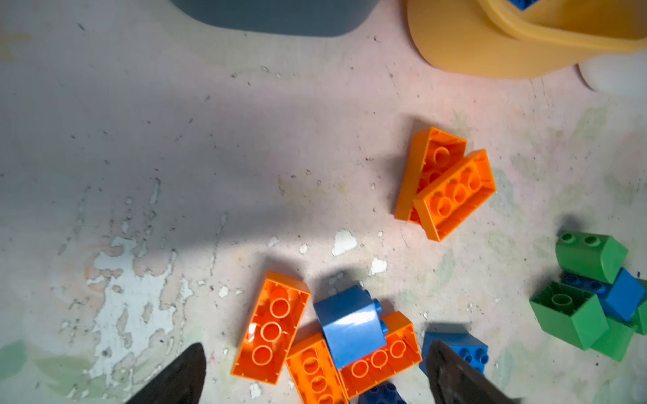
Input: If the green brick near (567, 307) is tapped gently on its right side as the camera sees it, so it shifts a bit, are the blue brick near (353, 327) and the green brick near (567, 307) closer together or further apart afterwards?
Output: closer together
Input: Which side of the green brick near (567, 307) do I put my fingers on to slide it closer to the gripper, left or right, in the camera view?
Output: right
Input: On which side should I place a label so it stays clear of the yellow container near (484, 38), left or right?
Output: left
